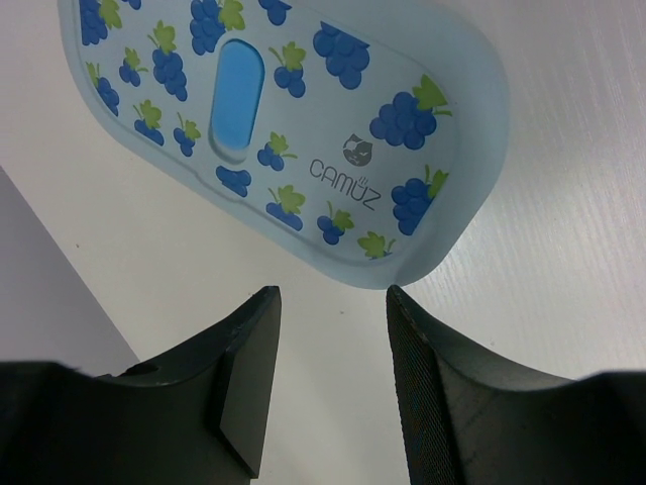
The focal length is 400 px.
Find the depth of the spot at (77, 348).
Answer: Estimated at 16.5 inches.
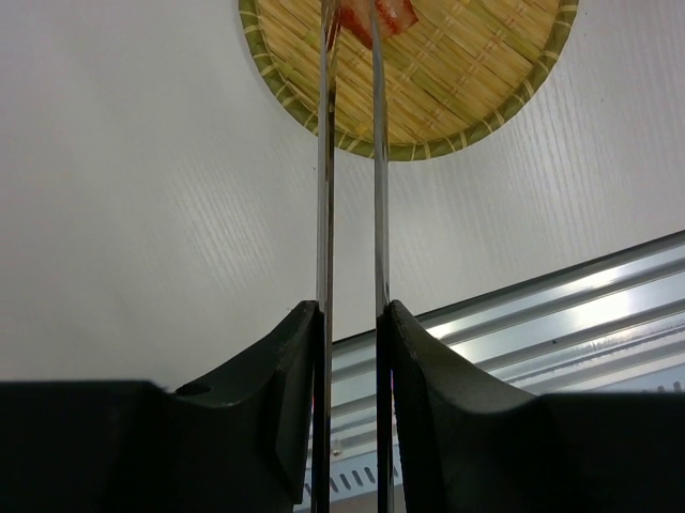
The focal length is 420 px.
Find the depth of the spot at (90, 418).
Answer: Estimated at 1.3 inches.
